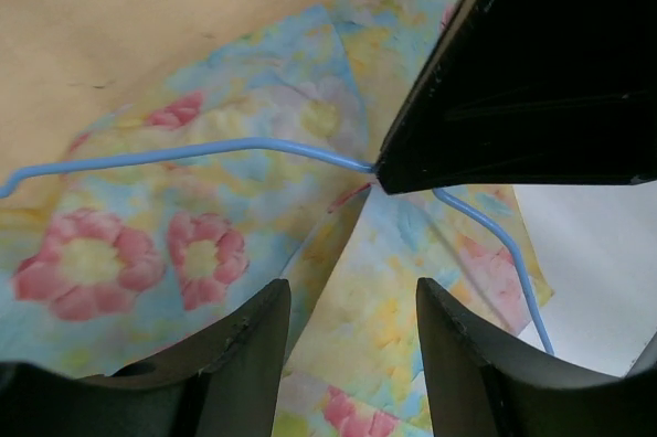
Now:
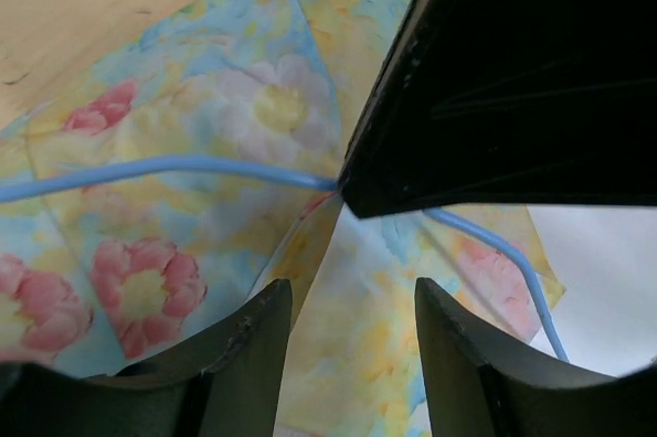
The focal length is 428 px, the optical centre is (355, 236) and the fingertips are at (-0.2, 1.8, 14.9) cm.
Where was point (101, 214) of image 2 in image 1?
[178, 189]
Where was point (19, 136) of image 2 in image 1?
[111, 128]
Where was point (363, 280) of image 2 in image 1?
[379, 263]
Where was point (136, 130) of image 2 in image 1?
[206, 128]
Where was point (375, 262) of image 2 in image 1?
[390, 248]
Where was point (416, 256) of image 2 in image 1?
[425, 247]
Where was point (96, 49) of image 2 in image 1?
[167, 65]
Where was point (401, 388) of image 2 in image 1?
[406, 357]
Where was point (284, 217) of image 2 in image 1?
[316, 210]
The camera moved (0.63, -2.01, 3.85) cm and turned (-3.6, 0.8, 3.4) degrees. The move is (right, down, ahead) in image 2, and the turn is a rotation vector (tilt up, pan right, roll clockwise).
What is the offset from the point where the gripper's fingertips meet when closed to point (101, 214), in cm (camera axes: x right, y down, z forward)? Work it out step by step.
Match in image 1: (178, 189)
Lens distortion: small
With the camera's turn undone = (178, 189) rotated by (3.6, -0.8, -3.4) degrees = (166, 172)
Disparity in x = 166 - 101 = 65 px
Pixels from centre = 166 - 355 = -189 px
Depth = (focal length × move right - pixels from centre × move ahead) / disparity = (428 × 0.63 - (-189) × 3.85) / 65 = (269.64 - (-727.65)) / 65 = 997.29 / 65 = 15.3 cm
Right of the camera ≈ -9.2 cm
Down from the camera ≈ -0.8 cm
Offset = (right, down, depth) - fingertips = (-9.2, -0.8, 15.3) - (-0.2, 1.8, 14.9) = (-9.0, -2.6, 0.4) cm
Between the fingers? no
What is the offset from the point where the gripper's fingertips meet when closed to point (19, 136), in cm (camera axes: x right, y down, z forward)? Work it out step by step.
Match in image 1: (111, 128)
Lens distortion: small
With the camera's turn undone = (111, 128) rotated by (3.6, -0.8, -3.4) degrees = (92, 113)
Disparity in x = 92 - 19 = 73 px
Pixels from centre = 92 - 355 = -263 px
Depth = (focal length × move right - pixels from centre × move ahead) / disparity = (428 × 0.63 - (-263) × 3.85) / 73 = (269.64 - (-1012.55)) / 73 = 1282.19 / 73 = 17.6 cm
Right of the camera ≈ -14.0 cm
Down from the camera ≈ -4.1 cm
Offset = (right, down, depth) - fingertips = (-14.0, -4.1, 17.6) - (-0.2, 1.8, 14.9) = (-13.8, -5.9, 2.7) cm
Between the fingers? no
